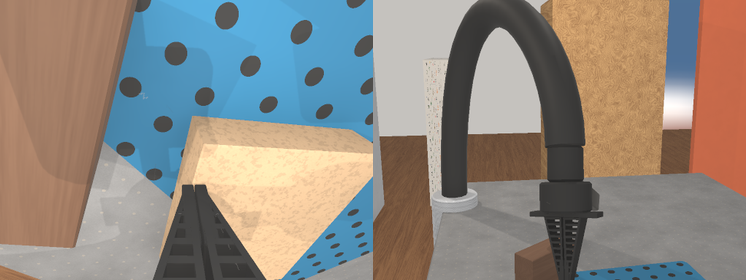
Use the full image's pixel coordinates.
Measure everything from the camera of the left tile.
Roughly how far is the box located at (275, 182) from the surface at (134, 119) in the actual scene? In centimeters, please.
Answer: 8.0 centimeters or so.
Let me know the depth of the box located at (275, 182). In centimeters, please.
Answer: I'd estimate 11.3 centimeters.
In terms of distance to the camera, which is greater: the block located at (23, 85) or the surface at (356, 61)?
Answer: The surface at (356, 61) is farther.
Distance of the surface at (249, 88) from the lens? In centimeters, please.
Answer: Depth: 10.8 centimeters.
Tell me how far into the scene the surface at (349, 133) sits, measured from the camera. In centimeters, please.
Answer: 13.1 centimeters.
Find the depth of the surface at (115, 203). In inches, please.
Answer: Looks like 5.7 inches.
